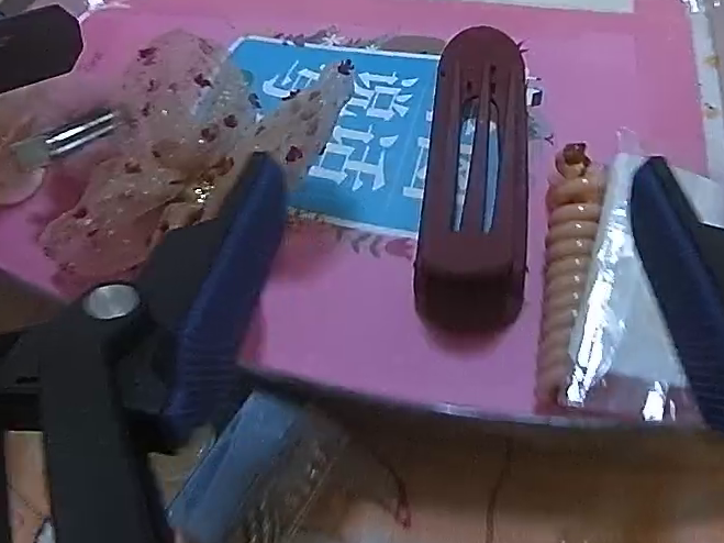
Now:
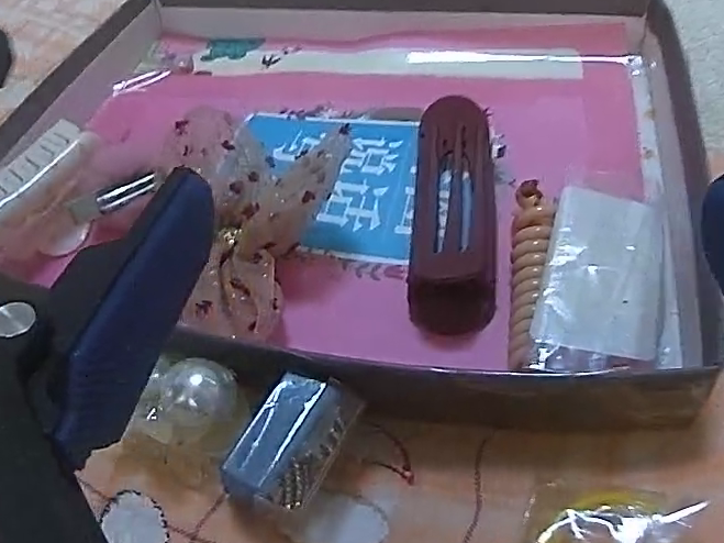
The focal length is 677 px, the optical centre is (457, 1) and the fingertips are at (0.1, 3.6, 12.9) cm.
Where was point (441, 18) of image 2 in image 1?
out of view
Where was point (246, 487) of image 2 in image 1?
[196, 541]
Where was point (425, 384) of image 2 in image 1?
[433, 420]
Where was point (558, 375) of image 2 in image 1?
[601, 414]
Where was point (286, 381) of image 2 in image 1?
[252, 403]
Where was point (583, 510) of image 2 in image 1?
out of view
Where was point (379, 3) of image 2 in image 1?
out of view
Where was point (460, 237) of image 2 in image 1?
[484, 213]
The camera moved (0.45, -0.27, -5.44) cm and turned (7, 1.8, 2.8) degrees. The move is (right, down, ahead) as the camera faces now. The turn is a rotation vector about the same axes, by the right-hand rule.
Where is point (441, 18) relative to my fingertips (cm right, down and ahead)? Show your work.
Match in image 1: out of view, so can't triangulate
Depth ≈ 37.2 cm
Right of the camera = (x - centre x) · depth / focal length = (441 - 457) · 37.2 / 677 = -0.9 cm
Down from the camera = (y - centre y) · depth / focal length = (18 - 1) · 37.2 / 677 = 0.9 cm
From the fingertips = (right, down, depth) - fingertips = (-0.9, 0.9, 37.2) - (0.1, 3.6, 12.9) = (-1.0, -2.7, 24.3) cm
Is that point where the fingertips would close? no
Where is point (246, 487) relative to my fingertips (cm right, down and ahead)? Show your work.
Match in image 1: (196, 541)
Lens distortion: too large to triangulate
Depth ≈ 13.6 cm
Right of the camera ≈ -5.5 cm
Down from the camera ≈ 12.7 cm
From the fingertips = (right, down, depth) - fingertips = (-5.5, 12.7, 13.6) - (0.1, 3.6, 12.9) = (-5.6, 9.1, 0.7) cm
Is that point where the fingertips would close? no
